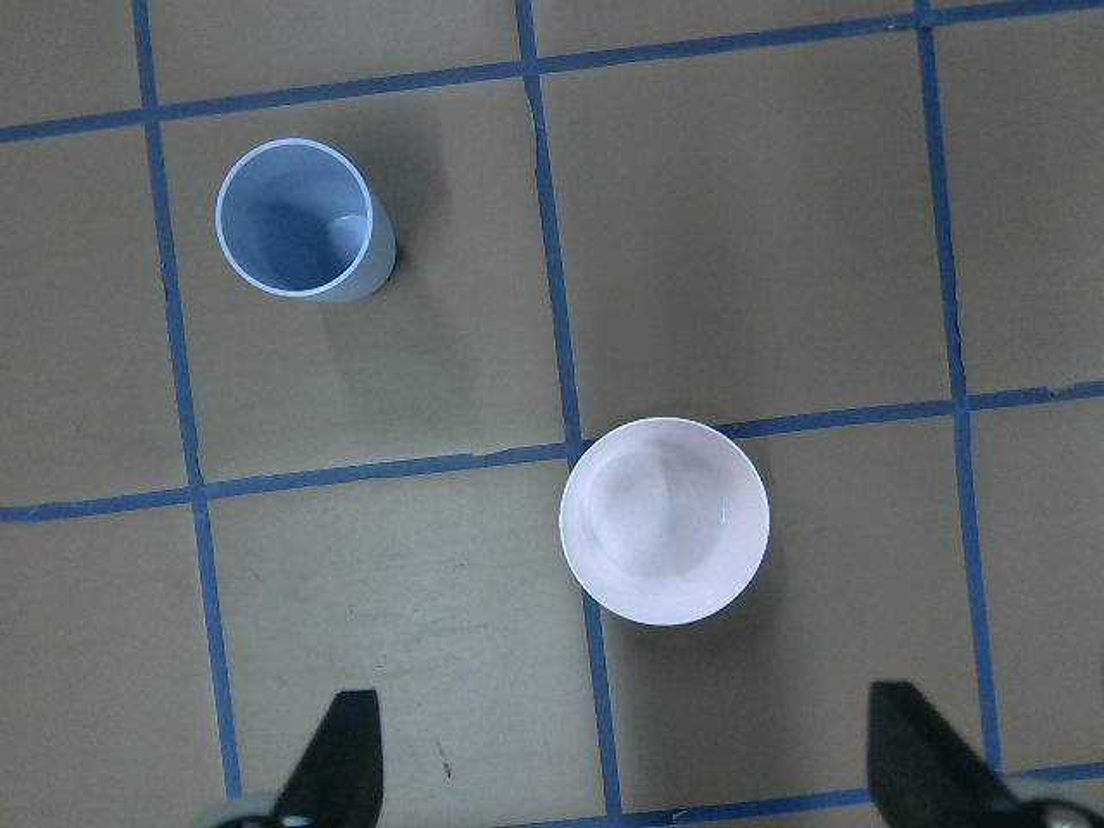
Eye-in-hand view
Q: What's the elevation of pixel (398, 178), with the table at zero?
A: 0.0 cm
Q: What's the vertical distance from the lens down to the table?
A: 50.7 cm
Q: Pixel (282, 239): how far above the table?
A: 4.1 cm
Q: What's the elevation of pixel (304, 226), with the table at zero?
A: 2.1 cm
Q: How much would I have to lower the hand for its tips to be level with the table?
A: 34.8 cm
